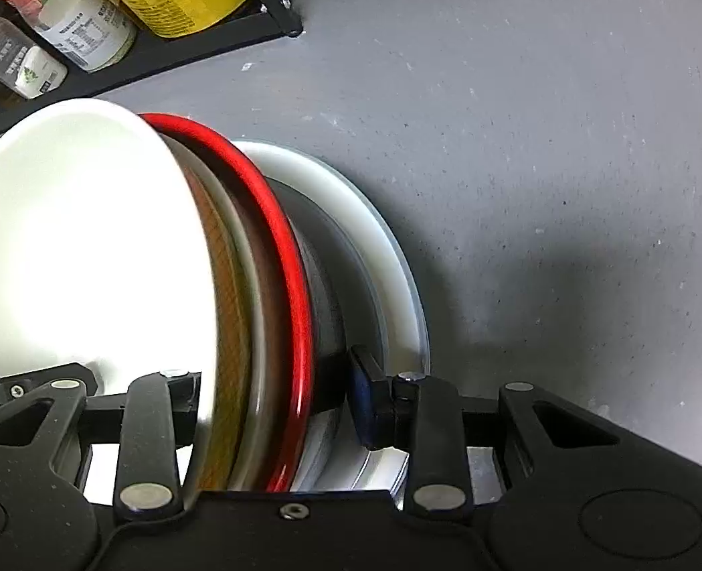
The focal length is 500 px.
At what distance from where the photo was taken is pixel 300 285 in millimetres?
116

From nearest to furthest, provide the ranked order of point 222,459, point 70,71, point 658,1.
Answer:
point 222,459, point 658,1, point 70,71

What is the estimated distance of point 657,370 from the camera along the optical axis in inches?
7.22

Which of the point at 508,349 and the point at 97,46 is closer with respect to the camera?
the point at 508,349

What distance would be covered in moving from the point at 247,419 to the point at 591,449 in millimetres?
69

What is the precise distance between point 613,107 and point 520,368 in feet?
0.43

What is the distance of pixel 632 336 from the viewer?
19.0 cm

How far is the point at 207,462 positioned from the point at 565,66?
0.24m

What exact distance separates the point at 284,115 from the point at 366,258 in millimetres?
130

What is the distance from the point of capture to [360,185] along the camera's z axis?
0.24 meters

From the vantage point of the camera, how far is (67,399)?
8.0 cm

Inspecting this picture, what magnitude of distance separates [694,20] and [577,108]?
0.339ft

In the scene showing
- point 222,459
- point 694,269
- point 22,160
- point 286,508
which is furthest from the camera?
point 694,269

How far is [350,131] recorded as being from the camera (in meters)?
0.25

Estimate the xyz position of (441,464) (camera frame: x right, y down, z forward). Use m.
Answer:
(0.014, 0.026, 0.069)

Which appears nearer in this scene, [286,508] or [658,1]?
[286,508]

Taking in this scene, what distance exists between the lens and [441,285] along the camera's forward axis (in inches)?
8.68

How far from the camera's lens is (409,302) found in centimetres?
16.6

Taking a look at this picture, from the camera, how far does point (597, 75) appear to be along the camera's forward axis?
213 mm

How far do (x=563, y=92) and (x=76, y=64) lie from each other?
33.1cm

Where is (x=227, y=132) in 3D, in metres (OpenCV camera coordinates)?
(-0.071, -0.089, 0.274)

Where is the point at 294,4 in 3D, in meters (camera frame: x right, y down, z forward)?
(-0.033, -0.179, 0.280)

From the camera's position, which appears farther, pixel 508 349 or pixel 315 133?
pixel 315 133
